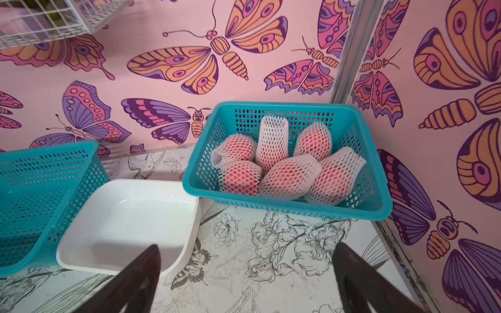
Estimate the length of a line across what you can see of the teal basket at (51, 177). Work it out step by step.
Actual span ≈ 25.3 cm
Edge pixels: (54, 145), (54, 264)
Span in pixels = 264 − 145 = 119 px
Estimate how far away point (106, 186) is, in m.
0.388
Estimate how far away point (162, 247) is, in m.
0.357
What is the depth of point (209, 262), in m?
0.336
